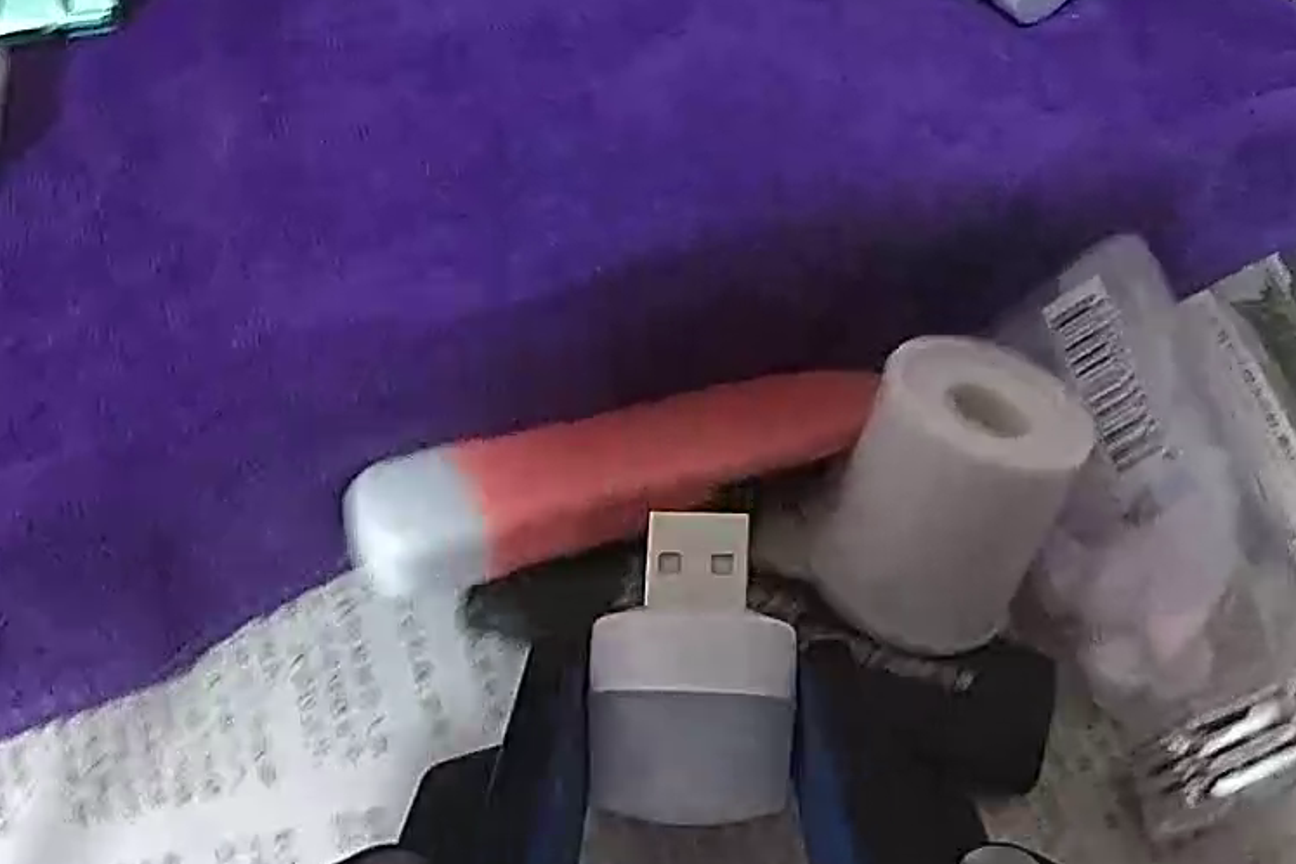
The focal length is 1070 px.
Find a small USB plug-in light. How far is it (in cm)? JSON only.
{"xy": [693, 691], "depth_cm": 10.8}
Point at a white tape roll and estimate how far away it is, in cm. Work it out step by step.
Position in the image: (941, 509)
Edge pixels: (874, 637), (1015, 356)
Size in pixels = √((1015 - 874)² + (637 - 356)²) = 314 px
Actual size ≈ 4.0 cm
Distance from the camera = focal length × actual size / size in pixels = 1070 × 4.0 / 314 = 13.6 cm
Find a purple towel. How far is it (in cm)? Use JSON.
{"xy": [446, 101], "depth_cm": 18.3}
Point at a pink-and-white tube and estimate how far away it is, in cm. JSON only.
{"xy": [602, 491], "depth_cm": 12.6}
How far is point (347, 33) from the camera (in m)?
0.190
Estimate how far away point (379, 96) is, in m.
0.182
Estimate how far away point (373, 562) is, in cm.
11.7
